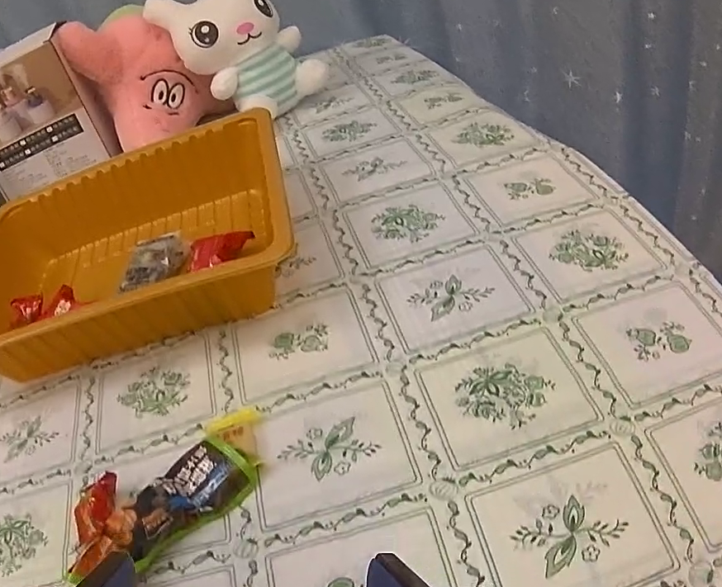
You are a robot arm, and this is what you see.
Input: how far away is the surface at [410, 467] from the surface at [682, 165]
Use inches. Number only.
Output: 38.8
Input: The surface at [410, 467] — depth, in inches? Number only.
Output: 11.7
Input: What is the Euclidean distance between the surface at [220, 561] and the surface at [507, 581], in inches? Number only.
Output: 5.5
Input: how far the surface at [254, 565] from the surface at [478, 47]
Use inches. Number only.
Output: 32.3
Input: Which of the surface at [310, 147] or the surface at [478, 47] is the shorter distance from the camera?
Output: surface at [310, 147]
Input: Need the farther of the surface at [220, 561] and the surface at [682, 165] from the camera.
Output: surface at [682, 165]
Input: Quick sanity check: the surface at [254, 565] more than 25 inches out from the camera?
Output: Nope
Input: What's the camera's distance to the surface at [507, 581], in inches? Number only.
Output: 9.6
